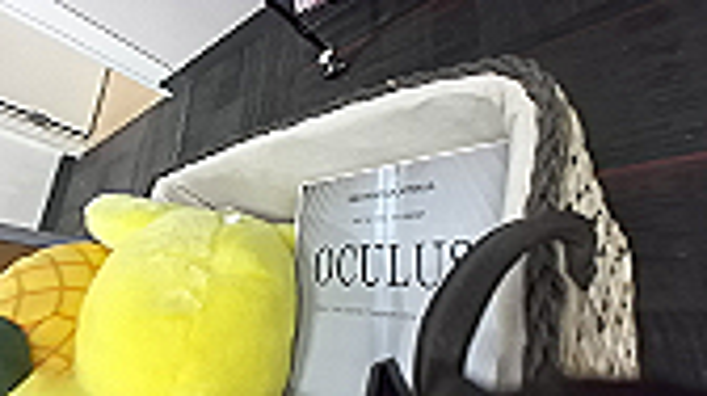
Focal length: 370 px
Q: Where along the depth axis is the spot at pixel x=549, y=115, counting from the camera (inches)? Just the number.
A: 6.1
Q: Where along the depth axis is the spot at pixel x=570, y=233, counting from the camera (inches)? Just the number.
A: 5.0
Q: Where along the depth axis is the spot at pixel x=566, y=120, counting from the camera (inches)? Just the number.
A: 6.2
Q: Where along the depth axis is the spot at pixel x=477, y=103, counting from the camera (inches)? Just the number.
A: 7.2
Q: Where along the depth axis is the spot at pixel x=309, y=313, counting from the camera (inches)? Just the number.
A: 9.9
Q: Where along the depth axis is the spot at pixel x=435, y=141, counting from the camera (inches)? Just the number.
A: 8.7
